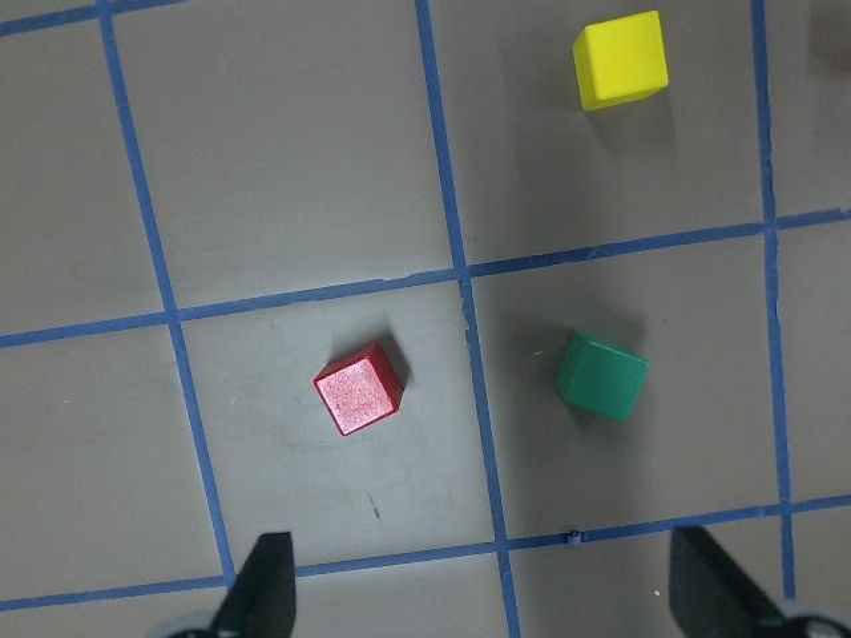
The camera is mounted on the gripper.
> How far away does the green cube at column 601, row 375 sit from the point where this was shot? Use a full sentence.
In this image, the depth of the green cube at column 601, row 375 is roughly 46.0 cm.
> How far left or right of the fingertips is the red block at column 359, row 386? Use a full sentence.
The sideways correction needed to align the end effector with the red block at column 359, row 386 is 6.5 cm left.
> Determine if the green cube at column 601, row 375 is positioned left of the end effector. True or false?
False
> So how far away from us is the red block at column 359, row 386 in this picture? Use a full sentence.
The red block at column 359, row 386 has a depth from the camera of 46.1 cm.
